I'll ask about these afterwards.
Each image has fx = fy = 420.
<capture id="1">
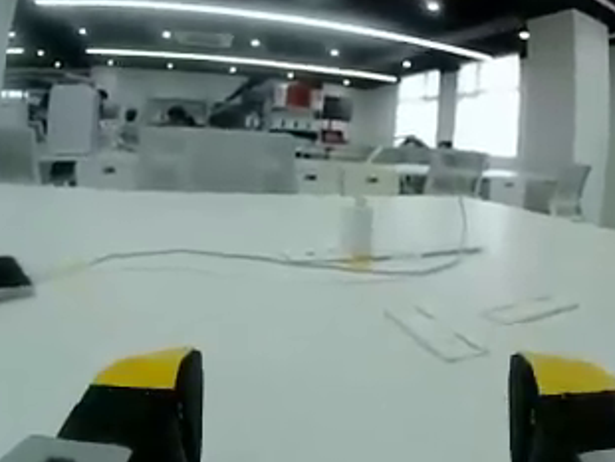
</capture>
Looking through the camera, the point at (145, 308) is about 35 cm away.
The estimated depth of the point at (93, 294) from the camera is 36 cm.
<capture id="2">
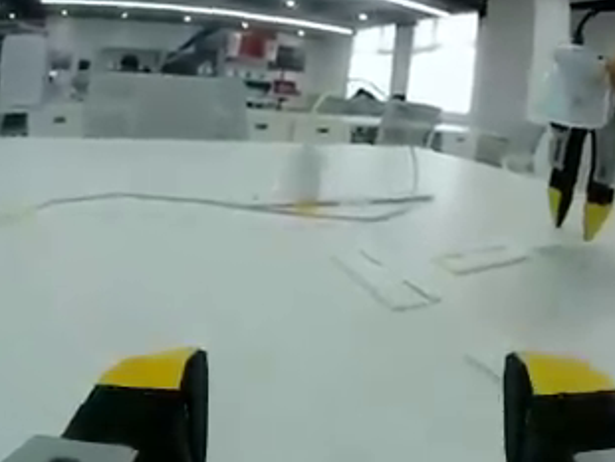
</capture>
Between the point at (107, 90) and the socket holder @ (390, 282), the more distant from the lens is the point at (107, 90).
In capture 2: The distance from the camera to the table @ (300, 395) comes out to 19 cm.
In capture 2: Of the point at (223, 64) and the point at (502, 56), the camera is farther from the point at (223, 64).
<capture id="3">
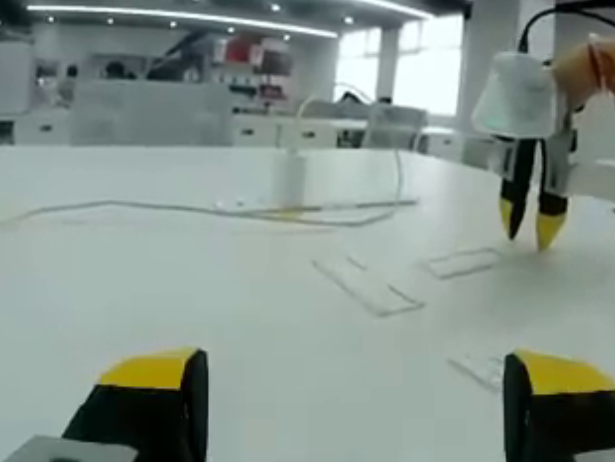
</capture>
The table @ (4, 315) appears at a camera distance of 22 cm.
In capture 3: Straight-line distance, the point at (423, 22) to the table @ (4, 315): 624 cm.
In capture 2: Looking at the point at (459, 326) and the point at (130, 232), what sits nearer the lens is the point at (459, 326).
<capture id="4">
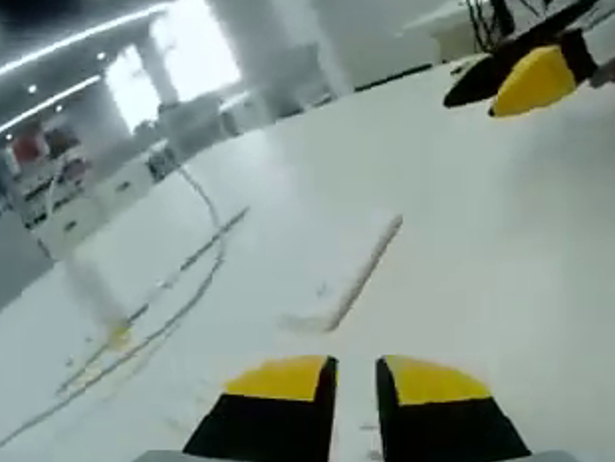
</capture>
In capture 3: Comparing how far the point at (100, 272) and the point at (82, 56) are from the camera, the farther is the point at (82, 56).
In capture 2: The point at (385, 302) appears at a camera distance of 29 cm.
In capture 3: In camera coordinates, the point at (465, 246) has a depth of 42 cm.
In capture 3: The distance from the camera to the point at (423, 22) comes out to 536 cm.
